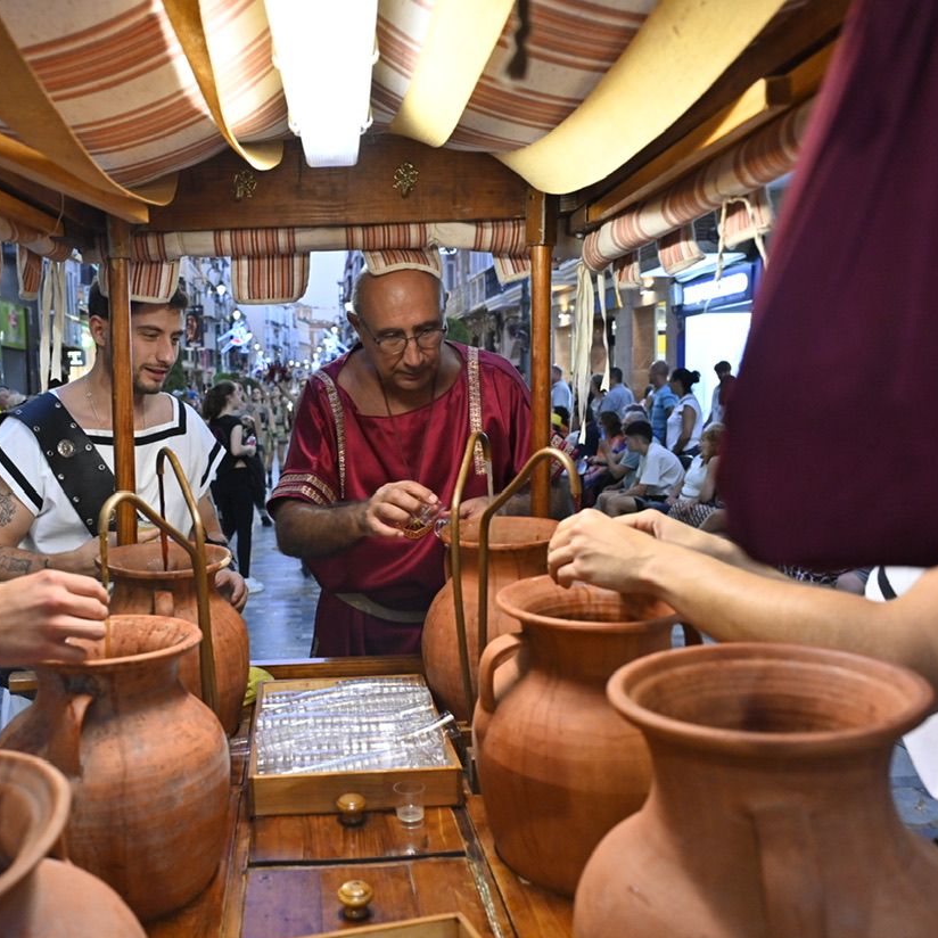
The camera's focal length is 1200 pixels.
Would the clay jug at pixel x=773, y=825 be more than 400 mm from the camera in this shot?
=> Yes.
How much distance separates the camera from the man with glasses at pixel x=392, y=462?
=> I'd estimate 2183 mm.
How distant is the clay jug at pixel x=773, y=825 from the man with glasses at pixel x=392, y=462?
=> approx 1385 mm
Camera-to-spot at x=231, y=236 range?
=> It's roughly 1995 mm from the lens.
Now find how far the spot at x=746, y=452 is from the spot at x=231, y=236.
=> My estimate is 1248 mm.
Compute the depth of the spot at x=735, y=688 in camera coordinates.
=> Around 973 mm.
